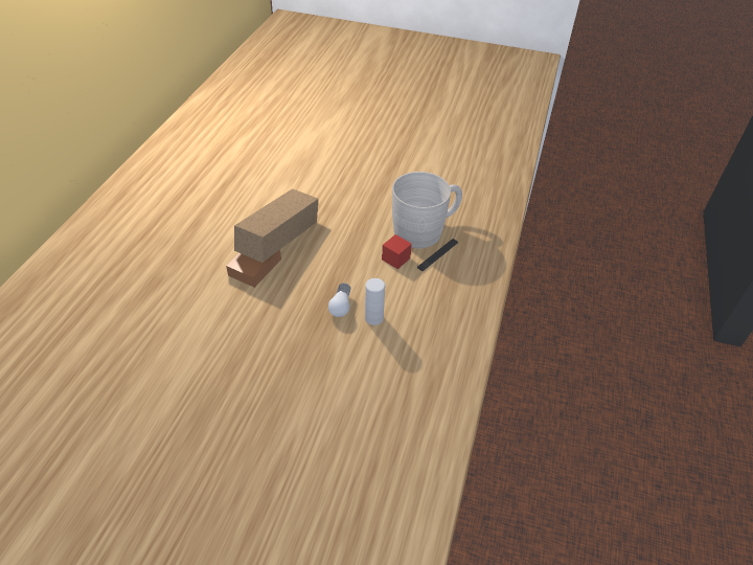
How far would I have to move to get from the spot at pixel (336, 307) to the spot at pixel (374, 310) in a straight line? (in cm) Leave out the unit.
5.0
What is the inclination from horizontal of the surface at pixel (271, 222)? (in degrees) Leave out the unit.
12
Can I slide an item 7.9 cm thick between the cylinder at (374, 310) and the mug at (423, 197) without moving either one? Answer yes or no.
yes
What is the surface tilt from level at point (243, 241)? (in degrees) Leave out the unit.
78
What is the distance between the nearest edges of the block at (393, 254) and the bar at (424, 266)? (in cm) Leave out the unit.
1.9
